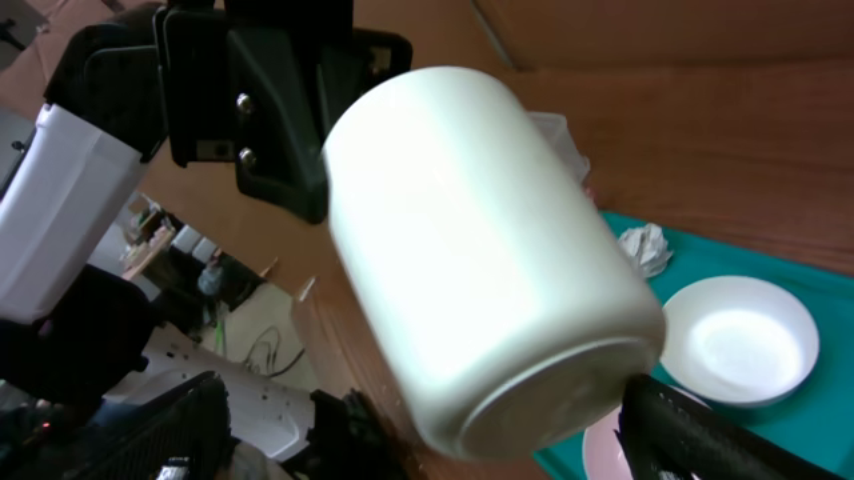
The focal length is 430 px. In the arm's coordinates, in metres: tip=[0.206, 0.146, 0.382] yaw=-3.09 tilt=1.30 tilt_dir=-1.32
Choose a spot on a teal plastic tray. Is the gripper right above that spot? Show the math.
Teal plastic tray: at (807, 422)
Going straight down, the gripper lands at: (422, 396)
Error right in the image ~ 0.103 m
Error up in the image ~ 0.106 m, after correcting for the viewing angle (in raw pixels, the point is below the landing spot)
Image right, in the arm's axes = (cos(yaw), sin(yaw)) = (cos(-3.09), sin(-3.09)) = (-0.999, -0.052)
Image up, in the arm's axes = (-sin(yaw), cos(yaw)) = (0.052, -0.999)
Move = error right * image right + error up * image up = 0.103 * (-0.999, -0.052) + 0.106 * (0.052, -0.999) = (-0.097, -0.111) m
Target = tip + move = (0.206, 0.146) + (-0.097, -0.111) = (0.109, 0.035) m
Distance to move = sqrt((-0.097)**2 + (-0.111)**2) = 0.147 m
Lined up (within 0.02 m)? 0.147 >= 0.02, so no
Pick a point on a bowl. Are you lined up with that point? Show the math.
Bowl: at (739, 355)
Going straight down, the gripper lands at: (422, 396)
Error right in the image ~ 0.084 m
Error up in the image ~ 0.166 m
Image right, in the arm's axes = (cos(yaw), sin(yaw)) = (cos(-3.09), sin(-3.09)) = (-0.999, -0.052)
Image up, in the arm's axes = (-sin(yaw), cos(yaw)) = (0.052, -0.999)
Move = error right * image right + error up * image up = 0.084 * (-0.999, -0.052) + 0.166 * (0.052, -0.999) = (-0.075, -0.170) m
Target = tip + move = (0.206, 0.146) + (-0.075, -0.170) = (0.131, -0.024) m
Distance to move = sqrt((-0.075)**2 + (-0.170)**2) = 0.186 m
Lined up (within 0.02 m)? 0.186 >= 0.02, so no
